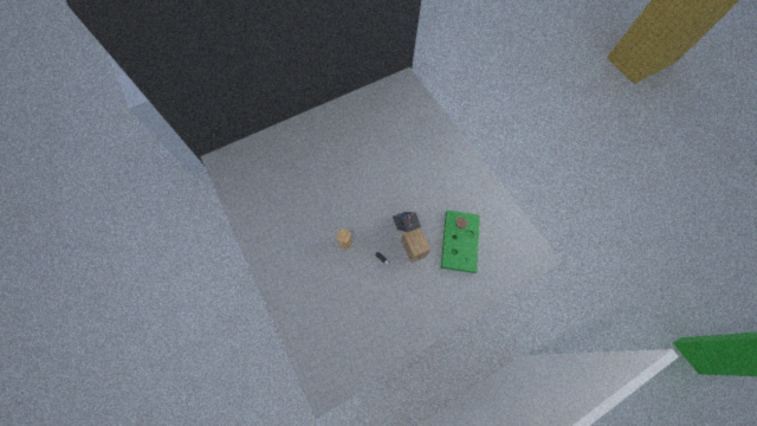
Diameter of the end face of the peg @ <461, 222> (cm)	4 cm
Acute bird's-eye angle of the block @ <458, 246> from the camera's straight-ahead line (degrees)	6 deg
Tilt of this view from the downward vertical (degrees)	23 deg
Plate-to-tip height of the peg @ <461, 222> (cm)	1 cm
